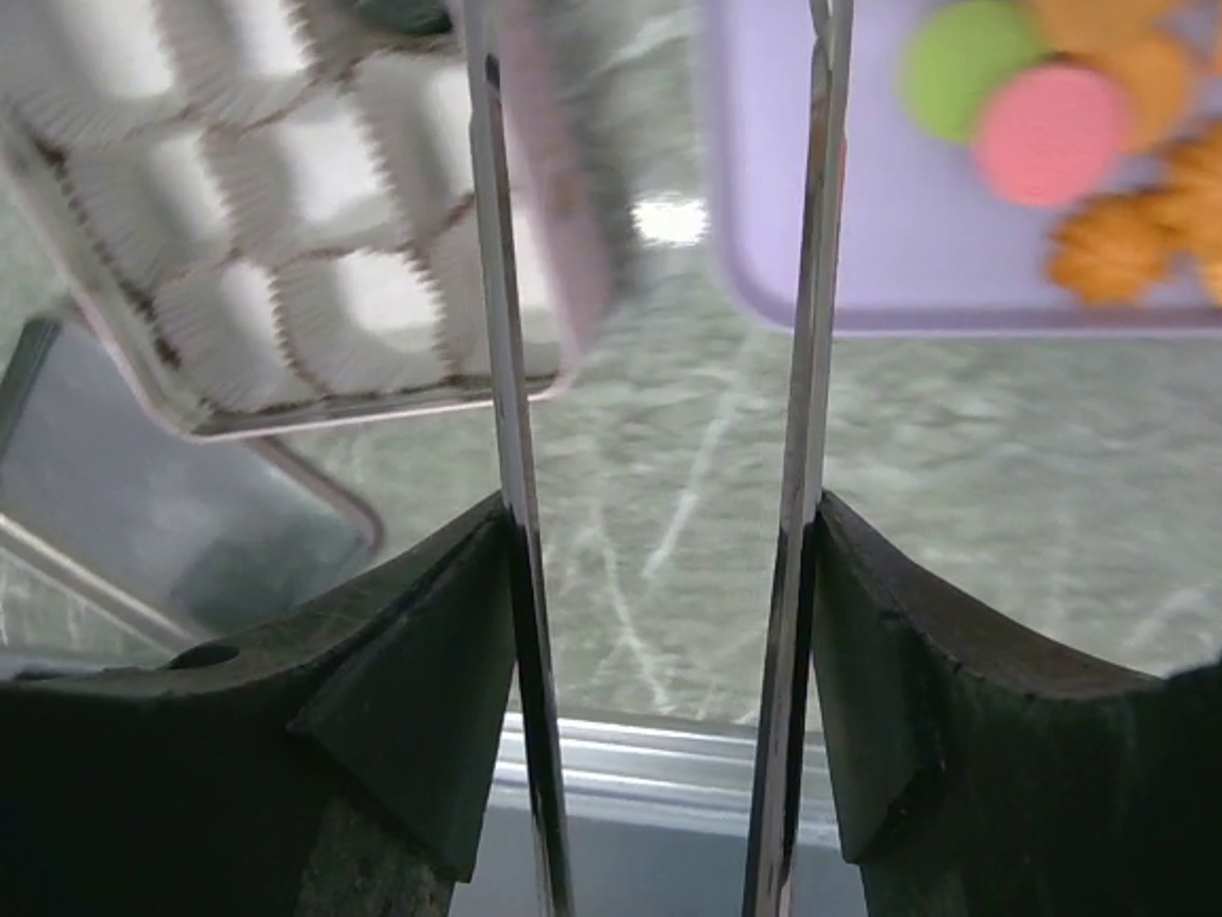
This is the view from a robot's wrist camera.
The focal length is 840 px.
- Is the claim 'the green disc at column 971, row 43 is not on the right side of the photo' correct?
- No
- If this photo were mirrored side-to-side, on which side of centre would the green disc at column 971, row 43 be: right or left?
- Left
